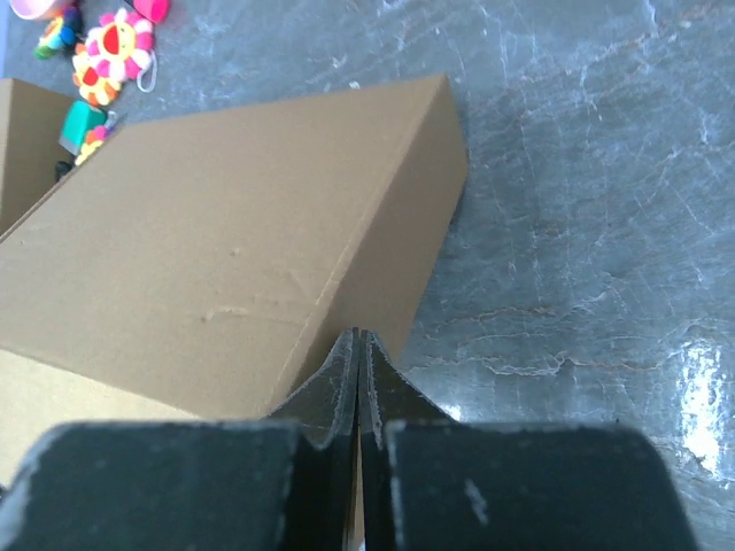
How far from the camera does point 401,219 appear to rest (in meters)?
0.18

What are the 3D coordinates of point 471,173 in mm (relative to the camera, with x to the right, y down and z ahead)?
(60, -58, 255)

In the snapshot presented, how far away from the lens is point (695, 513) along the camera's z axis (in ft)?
0.63

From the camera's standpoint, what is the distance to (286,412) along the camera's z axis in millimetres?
82

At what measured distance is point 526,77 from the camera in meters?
0.24

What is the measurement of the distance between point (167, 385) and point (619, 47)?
0.824 feet

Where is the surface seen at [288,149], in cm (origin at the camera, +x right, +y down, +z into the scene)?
(-3.6, -5.9, 20.9)

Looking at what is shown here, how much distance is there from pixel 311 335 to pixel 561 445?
0.11 m

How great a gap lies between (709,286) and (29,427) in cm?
29.2

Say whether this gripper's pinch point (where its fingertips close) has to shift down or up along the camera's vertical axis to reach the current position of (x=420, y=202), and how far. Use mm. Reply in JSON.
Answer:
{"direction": "up", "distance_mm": 54}

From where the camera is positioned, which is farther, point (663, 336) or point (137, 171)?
point (137, 171)

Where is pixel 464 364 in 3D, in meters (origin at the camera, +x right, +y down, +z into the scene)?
(0.055, 0.049, 0.251)

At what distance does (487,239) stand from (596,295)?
0.204ft

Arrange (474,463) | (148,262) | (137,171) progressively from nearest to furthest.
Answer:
1. (474,463)
2. (148,262)
3. (137,171)

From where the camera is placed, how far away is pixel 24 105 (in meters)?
0.46

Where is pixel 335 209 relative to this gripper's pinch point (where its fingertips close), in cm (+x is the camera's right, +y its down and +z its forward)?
(-0.9, -4.6, 2.3)

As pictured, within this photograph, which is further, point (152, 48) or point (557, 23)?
point (152, 48)

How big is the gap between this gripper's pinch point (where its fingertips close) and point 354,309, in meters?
0.01

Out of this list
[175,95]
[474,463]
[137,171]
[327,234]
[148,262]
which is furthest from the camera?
[175,95]

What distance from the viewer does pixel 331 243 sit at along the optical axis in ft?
0.53

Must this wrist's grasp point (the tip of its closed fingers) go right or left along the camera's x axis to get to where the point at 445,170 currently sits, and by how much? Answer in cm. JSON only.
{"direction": "right", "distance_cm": 4.1}

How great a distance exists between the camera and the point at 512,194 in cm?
24.2

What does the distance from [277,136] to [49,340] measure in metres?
0.13

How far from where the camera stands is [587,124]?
8.84 inches

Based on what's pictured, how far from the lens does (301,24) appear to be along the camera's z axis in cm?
33.1

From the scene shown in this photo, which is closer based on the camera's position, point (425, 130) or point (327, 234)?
point (327, 234)

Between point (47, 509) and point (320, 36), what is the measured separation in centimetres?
34.6
